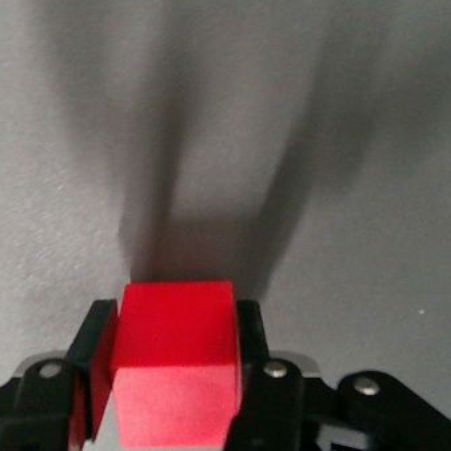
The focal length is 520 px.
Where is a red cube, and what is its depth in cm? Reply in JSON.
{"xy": [175, 354], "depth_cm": 13.6}
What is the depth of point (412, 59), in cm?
14.2
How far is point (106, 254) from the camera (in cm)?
16.7
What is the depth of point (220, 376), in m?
0.134
